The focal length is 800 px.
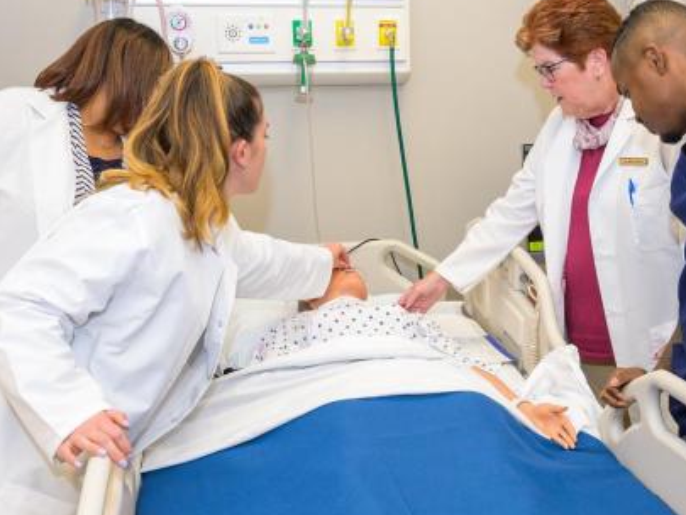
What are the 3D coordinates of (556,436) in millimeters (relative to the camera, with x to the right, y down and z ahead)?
(432, 362, 1605)

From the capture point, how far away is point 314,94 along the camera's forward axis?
270cm

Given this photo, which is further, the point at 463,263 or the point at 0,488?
the point at 463,263

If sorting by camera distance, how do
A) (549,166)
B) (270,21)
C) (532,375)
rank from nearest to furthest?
(532,375) < (549,166) < (270,21)

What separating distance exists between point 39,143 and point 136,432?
2.45 ft

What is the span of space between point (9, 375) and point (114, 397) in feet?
0.78

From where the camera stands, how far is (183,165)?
152 centimetres

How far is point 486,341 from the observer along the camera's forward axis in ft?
7.56

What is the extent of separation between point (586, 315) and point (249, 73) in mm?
1285

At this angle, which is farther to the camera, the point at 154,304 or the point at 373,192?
the point at 373,192

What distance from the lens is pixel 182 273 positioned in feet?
4.95

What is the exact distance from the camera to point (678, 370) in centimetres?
158

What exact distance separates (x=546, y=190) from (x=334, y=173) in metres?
0.87

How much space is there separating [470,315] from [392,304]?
0.49 meters

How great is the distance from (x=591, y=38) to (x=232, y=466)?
4.27 feet

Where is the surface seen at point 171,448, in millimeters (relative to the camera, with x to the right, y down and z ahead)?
(-358, 399, 1692)

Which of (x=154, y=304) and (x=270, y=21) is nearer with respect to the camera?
(x=154, y=304)

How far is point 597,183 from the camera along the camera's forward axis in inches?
78.4

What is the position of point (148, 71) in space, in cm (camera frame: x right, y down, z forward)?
(-45, -43, 187)

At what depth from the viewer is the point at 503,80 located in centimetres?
278

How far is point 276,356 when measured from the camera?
1.98 metres

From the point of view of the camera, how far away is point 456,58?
274 cm

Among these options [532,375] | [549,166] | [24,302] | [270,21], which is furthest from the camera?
[270,21]
